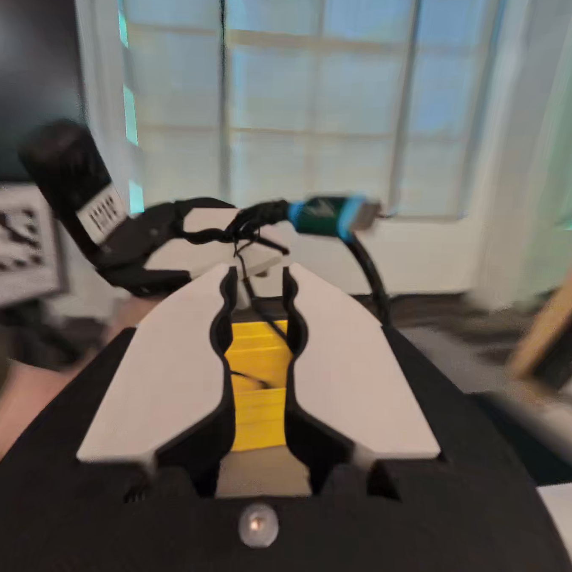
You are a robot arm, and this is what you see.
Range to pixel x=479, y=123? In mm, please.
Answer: The depth is 3151 mm.
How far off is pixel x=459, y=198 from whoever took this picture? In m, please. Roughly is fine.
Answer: Estimated at 3.35 m.
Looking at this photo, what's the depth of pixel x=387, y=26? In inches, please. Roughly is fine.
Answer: I'd estimate 109 in.
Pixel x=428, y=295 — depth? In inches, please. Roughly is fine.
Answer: Around 140 in.
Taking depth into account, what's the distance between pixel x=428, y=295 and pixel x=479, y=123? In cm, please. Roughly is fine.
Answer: It comes to 161 cm.
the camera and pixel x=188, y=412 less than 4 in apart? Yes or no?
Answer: Yes
